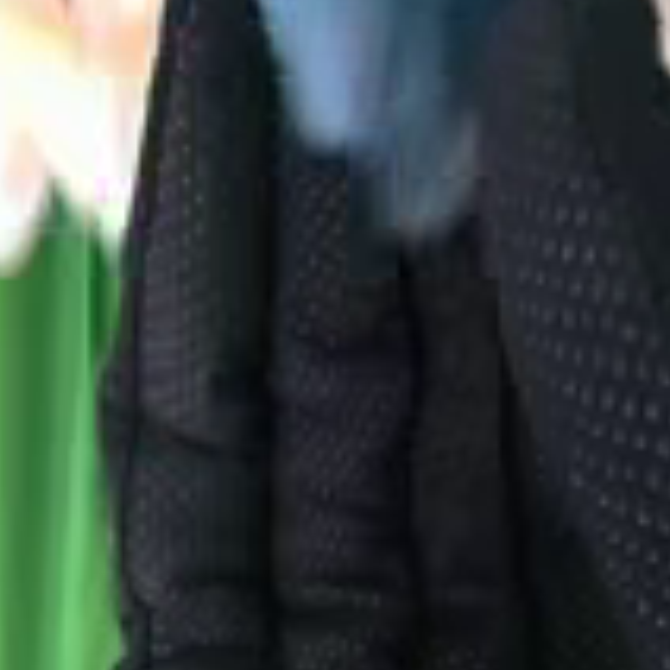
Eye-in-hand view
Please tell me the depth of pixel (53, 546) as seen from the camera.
1.37 m
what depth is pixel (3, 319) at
1.35 m
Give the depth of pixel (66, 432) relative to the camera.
1.37 m
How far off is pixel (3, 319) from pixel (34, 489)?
0.18 m
